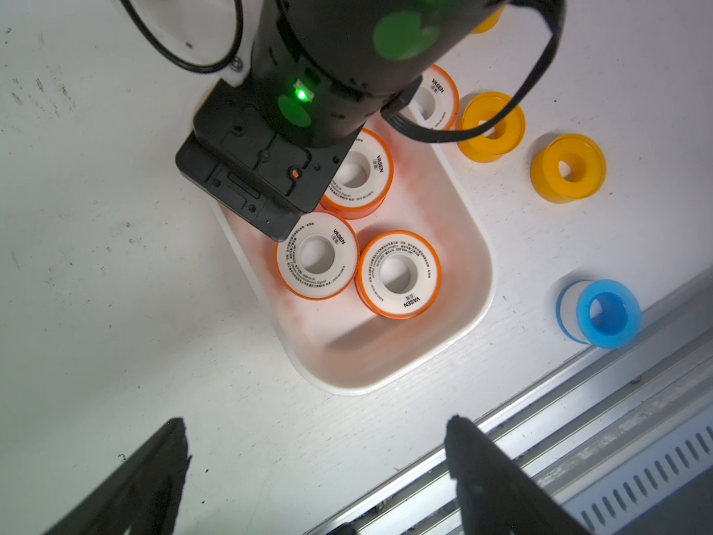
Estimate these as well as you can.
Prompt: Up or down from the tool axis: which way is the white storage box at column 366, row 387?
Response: down

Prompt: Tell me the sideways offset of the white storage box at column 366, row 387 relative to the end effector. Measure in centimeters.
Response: right: 2.6 cm

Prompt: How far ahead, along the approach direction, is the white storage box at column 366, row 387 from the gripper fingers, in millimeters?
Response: 85 mm

